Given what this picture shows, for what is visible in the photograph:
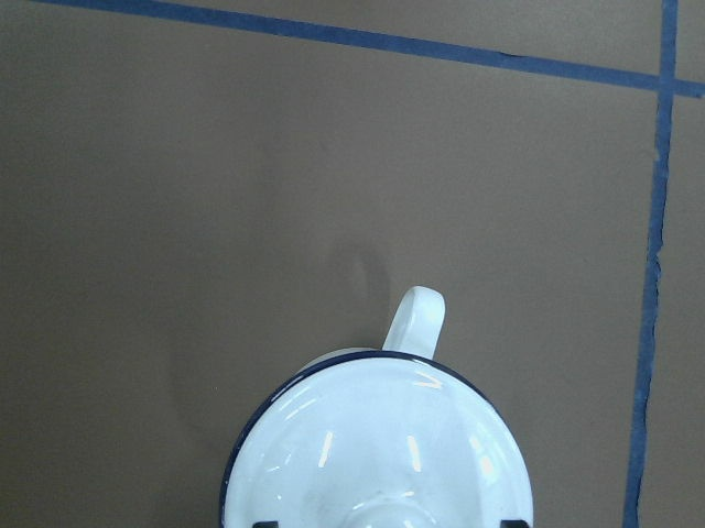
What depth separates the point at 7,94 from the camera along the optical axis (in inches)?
11.00

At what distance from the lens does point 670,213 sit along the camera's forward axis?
11.64 inches

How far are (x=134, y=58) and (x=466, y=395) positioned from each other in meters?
0.251

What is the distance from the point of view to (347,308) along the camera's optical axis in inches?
11.07

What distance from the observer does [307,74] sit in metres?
0.290

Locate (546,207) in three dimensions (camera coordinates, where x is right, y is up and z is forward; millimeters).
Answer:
(110, 34, 292)

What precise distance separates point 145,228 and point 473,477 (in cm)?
20.6

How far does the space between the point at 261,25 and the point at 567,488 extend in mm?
310

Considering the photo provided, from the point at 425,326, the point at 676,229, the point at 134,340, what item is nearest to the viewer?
the point at 425,326

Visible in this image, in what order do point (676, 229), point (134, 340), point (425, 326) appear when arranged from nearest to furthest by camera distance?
1. point (425, 326)
2. point (134, 340)
3. point (676, 229)

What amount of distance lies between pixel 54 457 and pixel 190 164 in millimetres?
170

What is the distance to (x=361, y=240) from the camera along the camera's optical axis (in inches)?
11.20

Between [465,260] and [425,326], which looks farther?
[465,260]

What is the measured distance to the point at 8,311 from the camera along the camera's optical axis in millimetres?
271

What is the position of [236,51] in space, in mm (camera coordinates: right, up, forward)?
(-66, 122, 289)

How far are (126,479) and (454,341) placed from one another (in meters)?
0.189

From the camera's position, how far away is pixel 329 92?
290 mm

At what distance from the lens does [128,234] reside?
277 millimetres

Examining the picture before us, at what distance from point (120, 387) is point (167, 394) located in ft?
0.082

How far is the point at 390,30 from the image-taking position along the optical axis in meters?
0.295

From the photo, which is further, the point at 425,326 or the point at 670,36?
the point at 670,36

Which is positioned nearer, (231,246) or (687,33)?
(231,246)

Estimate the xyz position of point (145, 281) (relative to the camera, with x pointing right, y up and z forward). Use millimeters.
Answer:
(-111, -8, 276)
